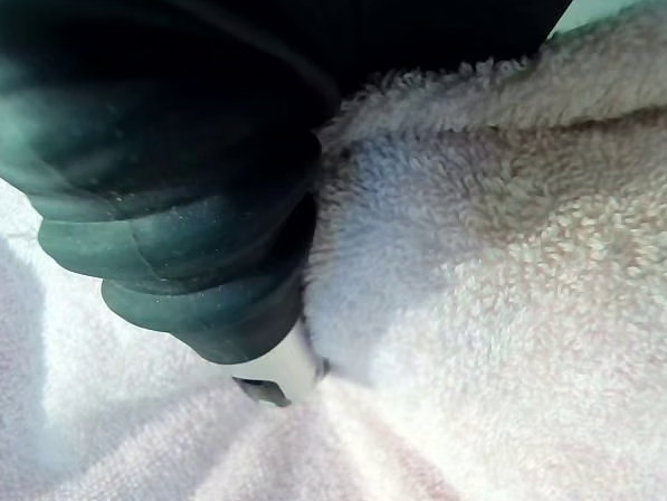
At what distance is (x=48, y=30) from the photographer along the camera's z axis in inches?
1.62

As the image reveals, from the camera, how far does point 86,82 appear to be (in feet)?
0.15

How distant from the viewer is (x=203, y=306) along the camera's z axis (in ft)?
0.19

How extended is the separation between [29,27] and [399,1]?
0.06m

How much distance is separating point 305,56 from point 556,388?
3.15 inches

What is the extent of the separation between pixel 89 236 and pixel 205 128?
29 mm

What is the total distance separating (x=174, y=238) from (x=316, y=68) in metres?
0.04

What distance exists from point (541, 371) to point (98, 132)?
87 mm

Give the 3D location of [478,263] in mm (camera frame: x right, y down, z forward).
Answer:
(26, 2, 62)

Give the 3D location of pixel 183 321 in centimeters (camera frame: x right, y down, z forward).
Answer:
(-2.7, 1.3, 6.0)

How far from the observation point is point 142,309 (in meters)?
0.06

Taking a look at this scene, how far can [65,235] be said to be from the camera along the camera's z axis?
6.0 centimetres

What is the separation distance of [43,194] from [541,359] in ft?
0.31

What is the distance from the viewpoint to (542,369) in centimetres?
6.6

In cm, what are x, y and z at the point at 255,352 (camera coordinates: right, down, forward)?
(-1.6, 2.1, 6.8)

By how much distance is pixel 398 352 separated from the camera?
0.249ft

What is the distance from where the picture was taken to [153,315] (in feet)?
0.20

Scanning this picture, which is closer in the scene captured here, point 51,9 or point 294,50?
point 51,9

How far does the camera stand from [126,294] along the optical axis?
2.42 inches
